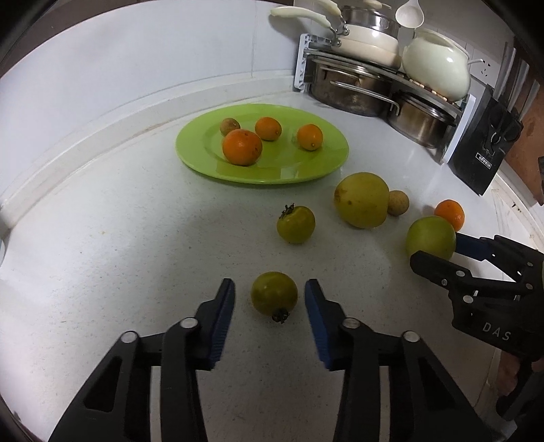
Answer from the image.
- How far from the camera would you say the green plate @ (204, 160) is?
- 20.5cm
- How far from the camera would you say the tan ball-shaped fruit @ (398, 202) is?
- 18.1cm
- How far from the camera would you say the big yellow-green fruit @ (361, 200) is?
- 15.2cm
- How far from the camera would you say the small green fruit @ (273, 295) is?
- 11.5cm
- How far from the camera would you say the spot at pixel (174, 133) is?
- 28.0cm
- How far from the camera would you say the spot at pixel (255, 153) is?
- 20.1cm
